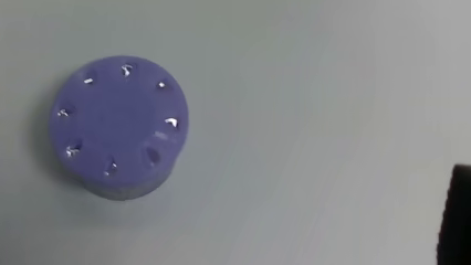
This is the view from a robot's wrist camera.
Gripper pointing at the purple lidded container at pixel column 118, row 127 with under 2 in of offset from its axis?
No.
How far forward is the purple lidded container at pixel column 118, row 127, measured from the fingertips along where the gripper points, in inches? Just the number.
8.6
